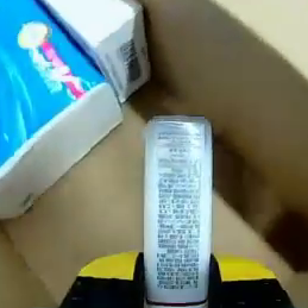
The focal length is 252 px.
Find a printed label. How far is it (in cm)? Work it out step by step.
Pixel: (178, 209)
Edges: (158, 207), (199, 207)
Span in the image = 199 - 158 = 41 px
True span ≈ 1.7 cm
Distance from the camera = focal length * true span / span in the image = 252 * 1.7 / 41 = 10.4 cm
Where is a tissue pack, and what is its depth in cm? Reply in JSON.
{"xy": [11, 97], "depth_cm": 9.4}
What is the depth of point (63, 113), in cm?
9.6
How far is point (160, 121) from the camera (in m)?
0.10
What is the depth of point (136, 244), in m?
0.14
